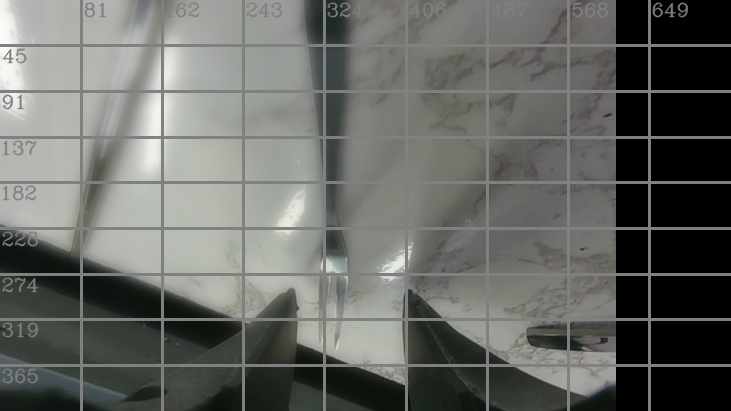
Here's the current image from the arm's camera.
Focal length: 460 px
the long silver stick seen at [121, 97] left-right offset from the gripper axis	left by 5.4 centimetres
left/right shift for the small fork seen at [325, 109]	left by 0.4 centimetres
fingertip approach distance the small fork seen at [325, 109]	0.8 centimetres
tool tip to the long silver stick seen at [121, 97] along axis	1.7 centimetres
